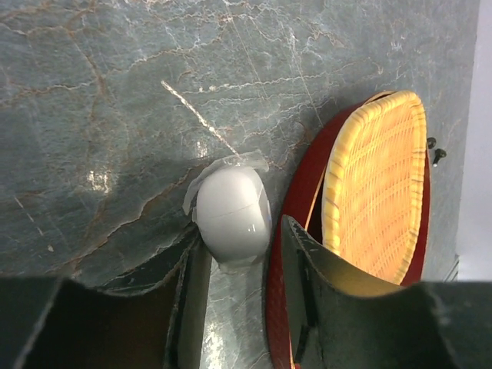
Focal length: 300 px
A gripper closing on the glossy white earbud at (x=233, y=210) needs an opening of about 3.2 cm.
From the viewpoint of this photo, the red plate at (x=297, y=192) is 19.5 cm away.
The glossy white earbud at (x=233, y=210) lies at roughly 11.9 cm from the camera.
